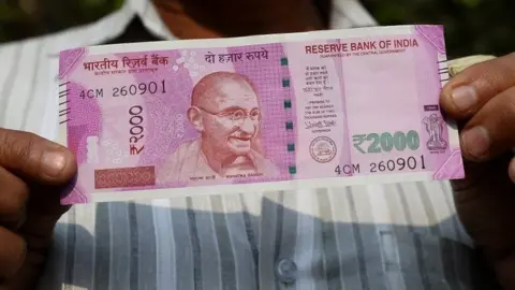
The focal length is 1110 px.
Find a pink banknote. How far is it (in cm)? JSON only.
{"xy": [259, 113], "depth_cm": 47.7}
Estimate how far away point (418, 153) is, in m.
0.476
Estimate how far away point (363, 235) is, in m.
0.539
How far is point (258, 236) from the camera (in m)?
0.531
